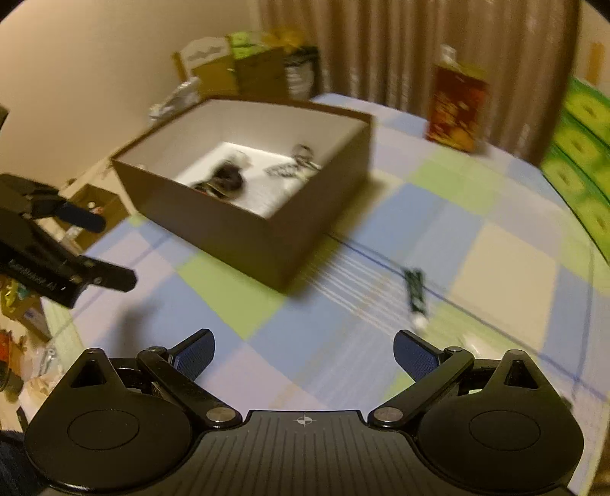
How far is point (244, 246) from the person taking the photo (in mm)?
287

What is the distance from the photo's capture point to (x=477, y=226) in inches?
14.34

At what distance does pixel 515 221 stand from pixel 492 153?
22.5cm

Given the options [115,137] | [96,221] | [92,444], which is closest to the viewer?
[92,444]

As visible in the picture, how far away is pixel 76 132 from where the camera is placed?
3.478 feet

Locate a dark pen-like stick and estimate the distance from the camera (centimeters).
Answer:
(415, 293), 29.9 centimeters

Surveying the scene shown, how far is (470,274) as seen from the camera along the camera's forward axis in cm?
31.6

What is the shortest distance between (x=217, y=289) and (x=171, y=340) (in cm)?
8.3

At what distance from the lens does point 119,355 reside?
0.895ft

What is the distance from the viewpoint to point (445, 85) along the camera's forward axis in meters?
0.403

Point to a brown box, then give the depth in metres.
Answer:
(244, 237), 0.273 metres

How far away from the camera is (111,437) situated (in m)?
0.040

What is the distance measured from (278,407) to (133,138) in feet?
5.855

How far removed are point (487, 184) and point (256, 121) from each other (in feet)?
1.438

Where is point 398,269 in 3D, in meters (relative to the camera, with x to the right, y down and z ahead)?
(0.112, 0.006, 0.331)

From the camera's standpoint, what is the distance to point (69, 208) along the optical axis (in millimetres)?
199

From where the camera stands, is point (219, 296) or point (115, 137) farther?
point (115, 137)

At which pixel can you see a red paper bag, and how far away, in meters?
(455, 111), 0.430 meters

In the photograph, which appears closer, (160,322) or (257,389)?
(257,389)

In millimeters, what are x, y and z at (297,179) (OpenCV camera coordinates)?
(-13, -139, 452)
